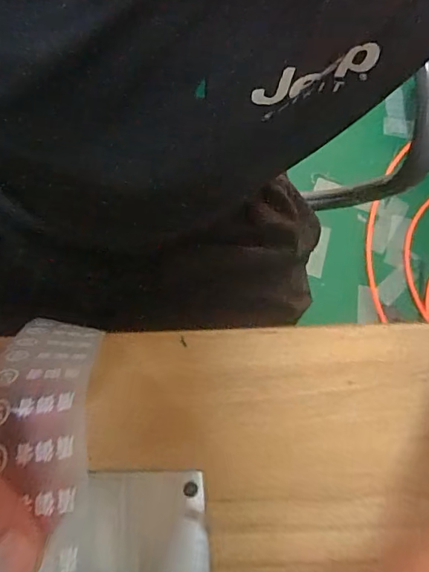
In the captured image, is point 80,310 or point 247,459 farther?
point 80,310

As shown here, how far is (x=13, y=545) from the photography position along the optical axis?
0.156m

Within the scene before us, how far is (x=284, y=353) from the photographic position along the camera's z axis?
0.272m

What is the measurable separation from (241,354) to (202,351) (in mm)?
21

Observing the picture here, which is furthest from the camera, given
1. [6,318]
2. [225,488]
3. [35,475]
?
[6,318]

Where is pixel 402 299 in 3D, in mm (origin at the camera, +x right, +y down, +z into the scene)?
(387, 12, 1084)

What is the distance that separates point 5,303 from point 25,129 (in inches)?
6.40

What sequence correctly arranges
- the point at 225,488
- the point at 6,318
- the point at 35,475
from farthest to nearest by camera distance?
the point at 6,318 > the point at 225,488 > the point at 35,475

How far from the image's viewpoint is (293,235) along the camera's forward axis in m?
0.490

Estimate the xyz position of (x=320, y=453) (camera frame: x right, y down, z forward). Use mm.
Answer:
(50, 80, 265)

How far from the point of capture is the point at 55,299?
1.272 feet

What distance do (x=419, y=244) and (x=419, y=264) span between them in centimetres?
4.7

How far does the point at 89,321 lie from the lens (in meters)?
0.396

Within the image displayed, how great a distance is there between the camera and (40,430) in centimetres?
17.8

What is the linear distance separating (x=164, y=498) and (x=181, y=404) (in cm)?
4.4

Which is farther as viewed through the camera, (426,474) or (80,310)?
(80,310)

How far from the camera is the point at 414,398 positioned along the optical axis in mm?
278

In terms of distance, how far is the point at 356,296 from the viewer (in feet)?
3.513

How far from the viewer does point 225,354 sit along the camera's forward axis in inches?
10.41

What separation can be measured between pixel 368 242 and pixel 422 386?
2.792ft

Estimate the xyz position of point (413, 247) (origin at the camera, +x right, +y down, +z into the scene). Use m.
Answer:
(0.434, -0.102, 1.120)

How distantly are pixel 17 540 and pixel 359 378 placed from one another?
0.185m

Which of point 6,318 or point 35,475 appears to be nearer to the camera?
point 35,475
